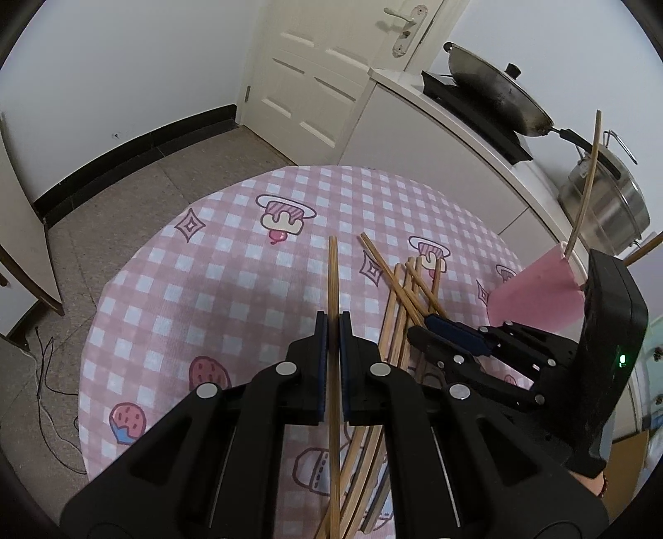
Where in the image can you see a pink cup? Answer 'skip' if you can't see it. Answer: (539, 294)
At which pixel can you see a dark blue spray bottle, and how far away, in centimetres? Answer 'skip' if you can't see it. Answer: skip
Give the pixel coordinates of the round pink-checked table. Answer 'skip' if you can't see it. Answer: (232, 265)
